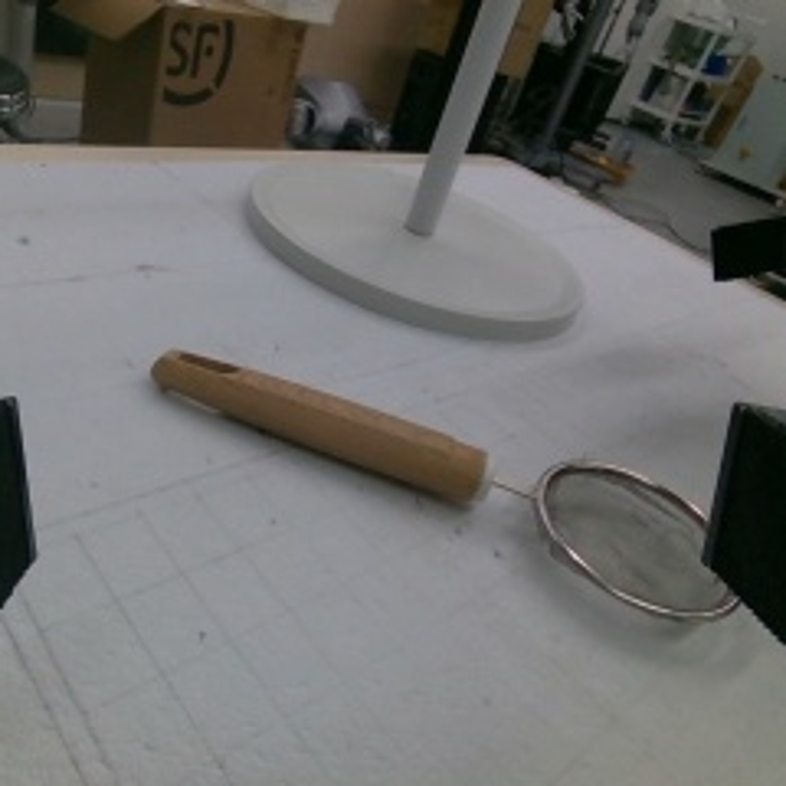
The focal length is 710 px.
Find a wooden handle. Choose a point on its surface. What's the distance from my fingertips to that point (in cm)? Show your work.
Where the fingertips would meet: at (358, 440), depth ≈ 11.4 cm
Wooden handle: at (358, 433), depth ≈ 24.4 cm
Forward = object depth − fingertip depth = 24.4 − 11.4 = 13.0 cm
Right of the fingertips ≈ 1.1 cm
Down from the fingertips ≈ 0.6 cm
Total distance = √(forward² + right² + down²) = √(13.0² + 1.1² + 0.6²) = 13.1 cm
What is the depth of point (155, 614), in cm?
18.2
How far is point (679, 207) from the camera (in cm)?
305.2
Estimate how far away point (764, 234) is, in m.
0.30
